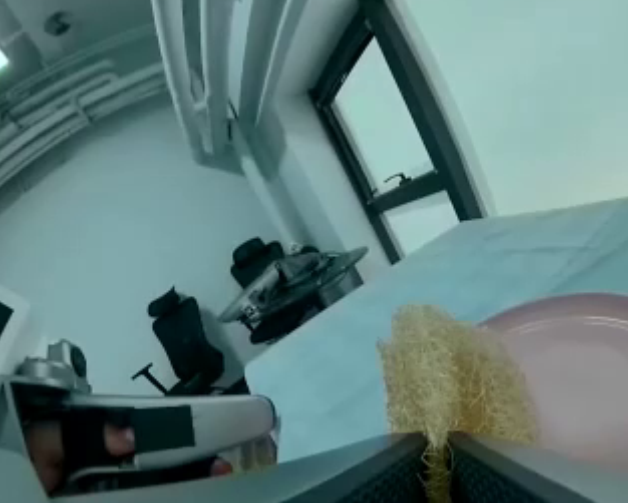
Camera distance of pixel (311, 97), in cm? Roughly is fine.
The camera is 202 cm from pixel (311, 97).

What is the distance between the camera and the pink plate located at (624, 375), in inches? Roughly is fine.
The camera is 5 in from the pink plate located at (624, 375).

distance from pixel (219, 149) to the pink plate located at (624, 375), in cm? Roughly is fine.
Estimated: 302 cm.

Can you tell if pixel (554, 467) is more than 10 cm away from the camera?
No

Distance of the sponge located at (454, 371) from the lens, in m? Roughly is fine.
The sponge located at (454, 371) sits about 0.10 m away.

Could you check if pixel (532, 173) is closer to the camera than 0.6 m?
No

